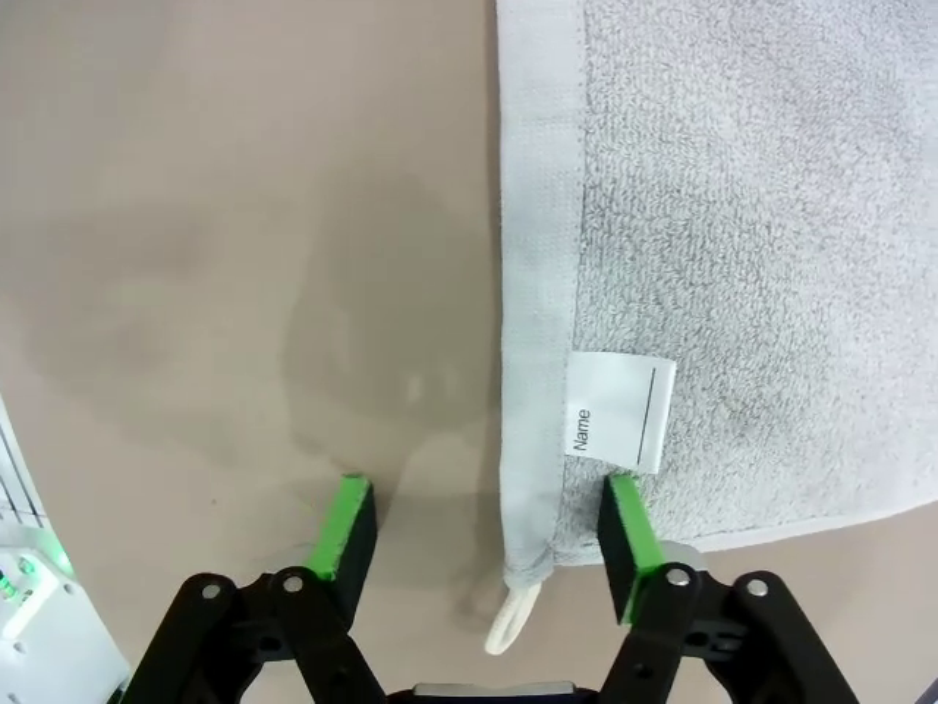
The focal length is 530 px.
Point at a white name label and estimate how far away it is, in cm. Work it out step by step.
Pixel: (617, 409)
Edge pixels: (566, 403), (667, 418)
Size in the image = sqrt((667 - 566)**2 + (418 - 403)**2) = 102 px
Physical size ~ 2.7 cm
Distance = focal length * physical size / size in the image = 530 * 2.7 / 102 = 14.0 cm
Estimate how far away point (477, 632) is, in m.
0.172
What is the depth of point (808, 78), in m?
0.103
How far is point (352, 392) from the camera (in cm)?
13.4
